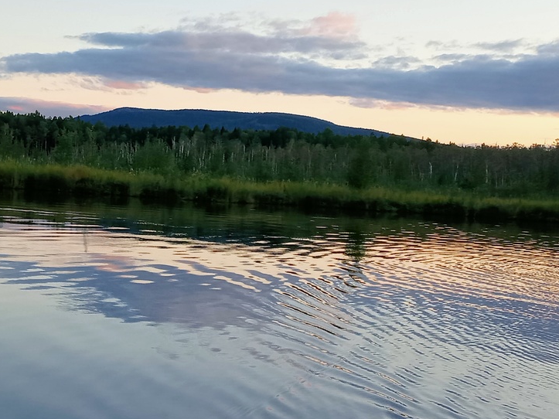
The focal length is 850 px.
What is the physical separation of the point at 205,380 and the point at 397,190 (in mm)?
38906

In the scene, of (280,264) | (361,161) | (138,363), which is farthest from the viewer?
(361,161)

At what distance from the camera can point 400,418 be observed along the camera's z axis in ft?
20.0

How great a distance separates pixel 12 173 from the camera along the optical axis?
3441 cm

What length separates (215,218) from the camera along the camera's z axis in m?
26.2

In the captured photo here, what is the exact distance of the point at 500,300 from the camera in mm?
12413

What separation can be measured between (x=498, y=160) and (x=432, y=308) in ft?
194

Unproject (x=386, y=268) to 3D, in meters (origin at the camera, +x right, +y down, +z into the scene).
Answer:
(1.86, 1.04, 15.13)

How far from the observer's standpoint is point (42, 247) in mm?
14280

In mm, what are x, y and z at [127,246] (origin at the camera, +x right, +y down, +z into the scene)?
(-2848, 686, 15692)

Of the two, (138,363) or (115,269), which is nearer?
(138,363)

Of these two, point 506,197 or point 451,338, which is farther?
point 506,197

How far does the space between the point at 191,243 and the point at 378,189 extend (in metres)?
28.3

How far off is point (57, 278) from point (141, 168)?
36012 millimetres

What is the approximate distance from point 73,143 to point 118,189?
25.7 meters

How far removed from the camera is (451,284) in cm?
1374

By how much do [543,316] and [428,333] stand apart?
280 centimetres

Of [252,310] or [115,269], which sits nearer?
[252,310]

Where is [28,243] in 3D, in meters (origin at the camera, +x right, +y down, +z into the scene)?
(-4.46, 0.60, 14.80)

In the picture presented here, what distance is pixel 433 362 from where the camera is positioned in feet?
26.1

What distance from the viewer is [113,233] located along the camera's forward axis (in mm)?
18166

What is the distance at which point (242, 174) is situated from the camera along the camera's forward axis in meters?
51.1

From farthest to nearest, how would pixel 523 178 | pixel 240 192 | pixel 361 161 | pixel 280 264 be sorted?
pixel 523 178
pixel 361 161
pixel 240 192
pixel 280 264
